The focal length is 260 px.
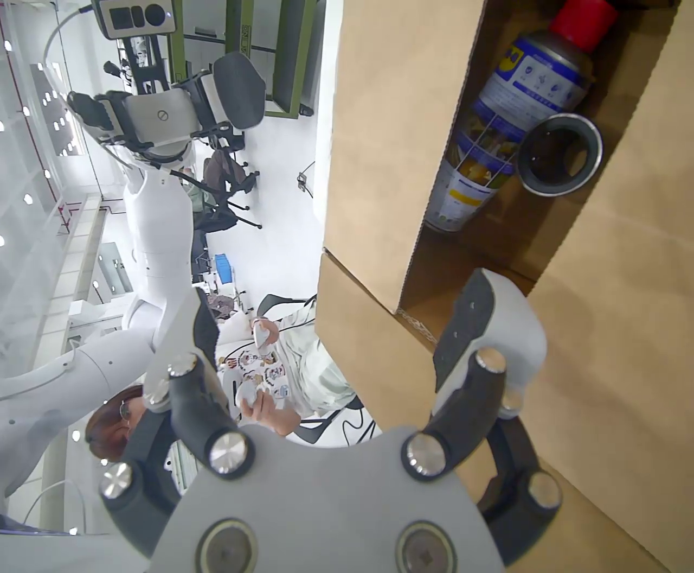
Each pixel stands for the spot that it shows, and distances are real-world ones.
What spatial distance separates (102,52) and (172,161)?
6.642 m

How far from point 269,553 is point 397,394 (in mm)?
186

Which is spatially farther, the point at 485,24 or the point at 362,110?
the point at 485,24

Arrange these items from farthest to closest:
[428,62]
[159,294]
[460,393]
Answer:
[159,294] > [428,62] > [460,393]

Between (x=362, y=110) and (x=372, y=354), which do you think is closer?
(x=362, y=110)

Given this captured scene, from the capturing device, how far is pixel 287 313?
1.096 metres

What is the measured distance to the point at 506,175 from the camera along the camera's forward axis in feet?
0.673

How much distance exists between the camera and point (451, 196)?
23.3 cm

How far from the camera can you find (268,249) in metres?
2.796

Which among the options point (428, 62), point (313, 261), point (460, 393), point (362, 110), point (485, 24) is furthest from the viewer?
point (313, 261)

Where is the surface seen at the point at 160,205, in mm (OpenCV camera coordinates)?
(-245, -96, 357)

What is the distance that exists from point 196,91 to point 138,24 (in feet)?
0.256

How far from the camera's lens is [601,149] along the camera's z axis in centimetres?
13.9

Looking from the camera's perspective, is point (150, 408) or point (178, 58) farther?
point (178, 58)

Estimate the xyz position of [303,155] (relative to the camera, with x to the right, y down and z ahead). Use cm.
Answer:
(-23.4, -84.5, 183.1)

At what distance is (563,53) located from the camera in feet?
0.466

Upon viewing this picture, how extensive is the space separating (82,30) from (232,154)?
4433mm

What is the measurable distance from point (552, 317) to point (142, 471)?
14.9 centimetres

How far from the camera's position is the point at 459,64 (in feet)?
0.373

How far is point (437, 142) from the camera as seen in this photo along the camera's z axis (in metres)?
0.135

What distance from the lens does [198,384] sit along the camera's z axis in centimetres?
7.4

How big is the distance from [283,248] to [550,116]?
92.97 inches

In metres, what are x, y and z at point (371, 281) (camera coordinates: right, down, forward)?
(0.029, 0.006, 0.214)
